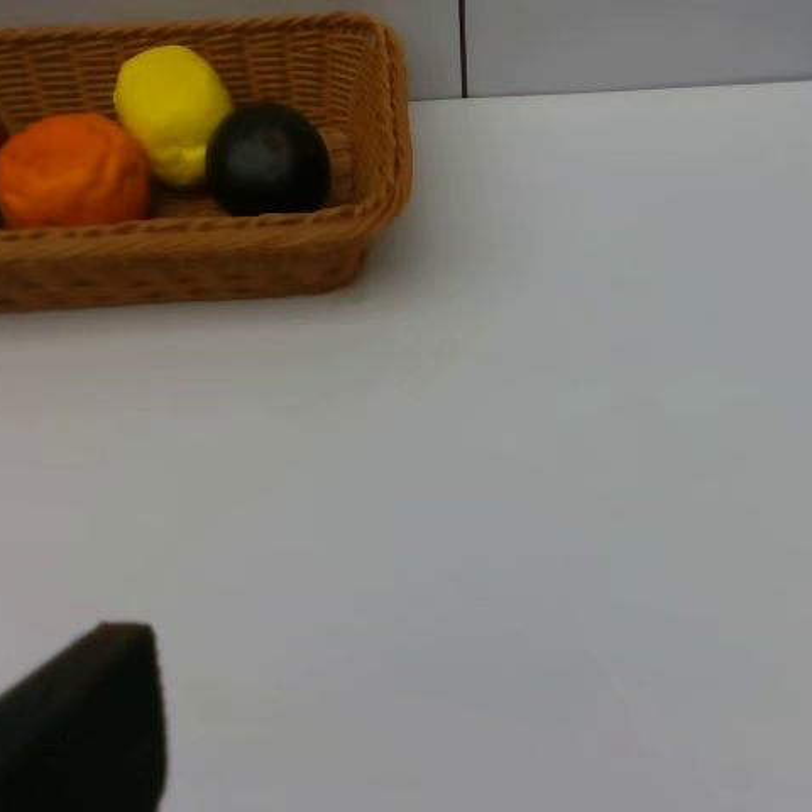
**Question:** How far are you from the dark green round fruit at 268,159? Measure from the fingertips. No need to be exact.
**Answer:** 0.44 m

